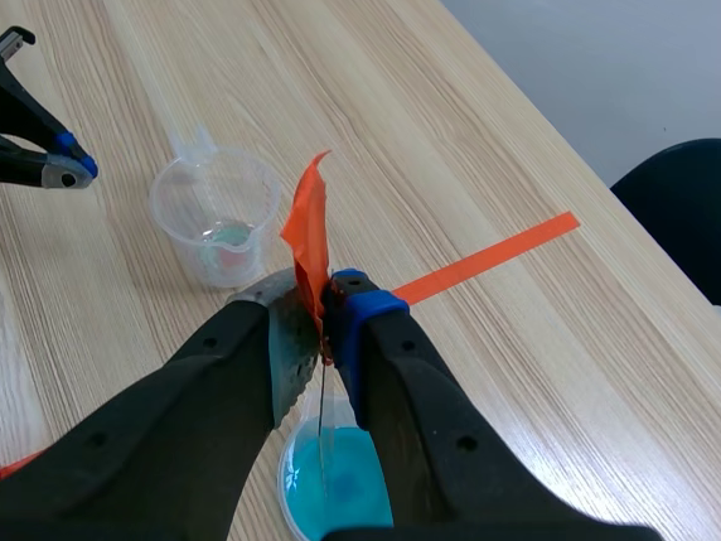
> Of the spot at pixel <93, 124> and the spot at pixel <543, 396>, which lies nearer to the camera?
the spot at pixel <543, 396>
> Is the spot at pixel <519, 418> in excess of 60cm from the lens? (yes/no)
no
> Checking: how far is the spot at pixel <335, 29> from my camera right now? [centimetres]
about 60.4cm
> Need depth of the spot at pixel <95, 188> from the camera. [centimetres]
about 46.0cm
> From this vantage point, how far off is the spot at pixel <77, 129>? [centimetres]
about 48.9cm
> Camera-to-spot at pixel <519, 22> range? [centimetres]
about 89.2cm
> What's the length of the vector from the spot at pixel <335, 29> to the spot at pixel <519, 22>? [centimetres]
about 46.0cm
